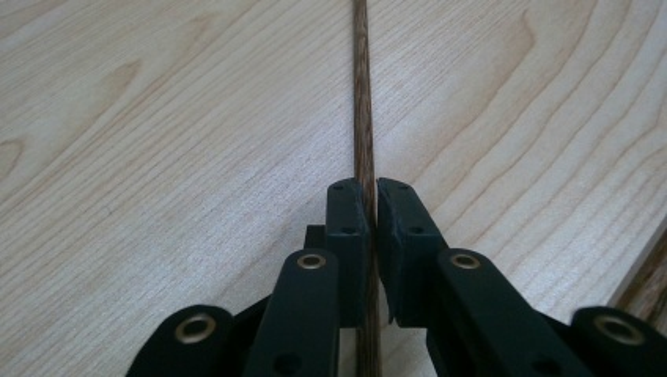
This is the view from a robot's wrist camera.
Less than 5.6 centimeters between the lens and the chopstick located at column 362, row 102? Answer yes or no.
no
Which is nearer to us in this shot, the spot at pixel column 288, row 189 or the spot at pixel column 36, row 54?
spot at pixel column 288, row 189
Is the spot at pixel column 398, row 162 less than 8 centimeters out from the lens? Answer yes or no.
no
How far is the spot at pixel column 614, row 142 from where the picture was taken, in cm? Leave out the unit.
12.2
How far back from the lens is the spot at pixel column 348, row 148, in cm? Leave out the unit.
12.2
Guess how far the spot at pixel column 96, row 358 is from the lens. In cm, please. Leave out the unit.
9.8
how far away is the spot at pixel column 545, row 308 from the camera in this shot
In cm, please. Leave out the unit.
10.2
